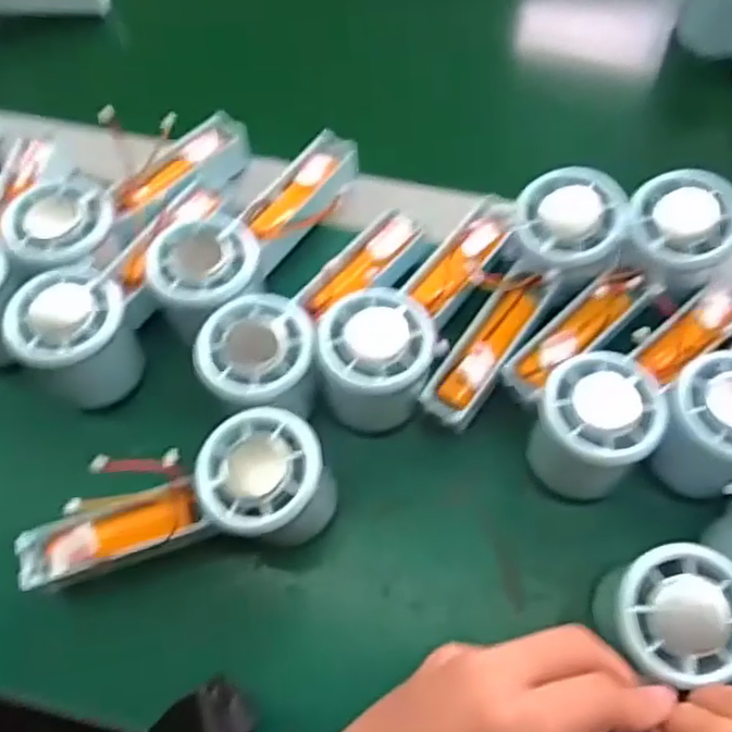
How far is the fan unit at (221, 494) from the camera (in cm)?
34.9
